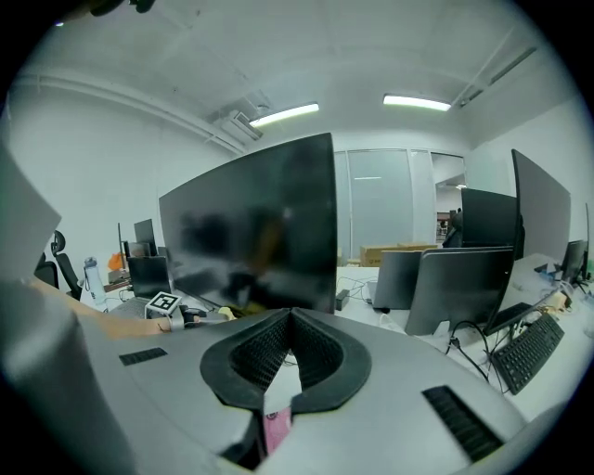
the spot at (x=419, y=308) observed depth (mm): 268
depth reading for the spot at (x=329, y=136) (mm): 172
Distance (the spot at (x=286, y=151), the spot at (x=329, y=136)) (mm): 67
